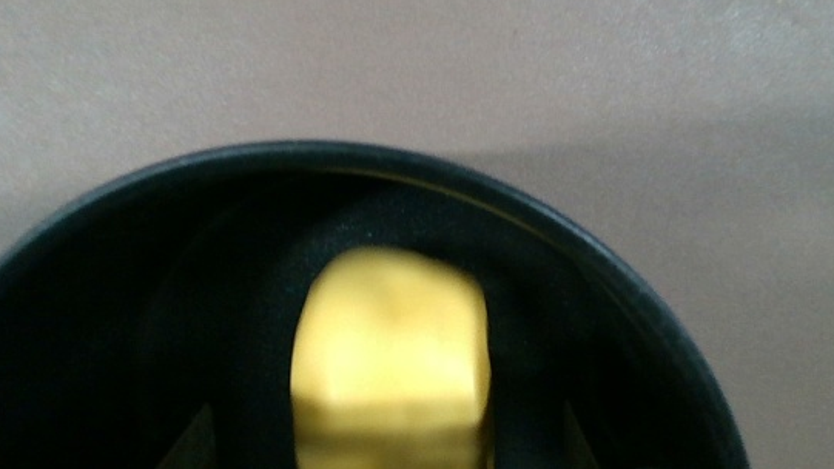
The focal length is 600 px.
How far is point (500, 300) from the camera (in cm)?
19.0
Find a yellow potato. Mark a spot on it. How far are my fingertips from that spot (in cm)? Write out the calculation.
Where the fingertips would meet: at (389, 412), depth: about 16.4 cm
Yellow potato: at (386, 363), depth: about 14.6 cm
Ahead = object depth - fingertip depth = 14.6 - 16.4 = -1.8 cm
Right of the fingertips: about 0.0 cm
Down from the fingertips: about -1.9 cm
Distance = sqrt(ahead^2 + right^2 + down^2) = sqrt((-1.8)^2 + 0.0^2 + (-1.9)^2) = 2.6 cm
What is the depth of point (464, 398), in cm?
14.7
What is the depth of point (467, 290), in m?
0.159
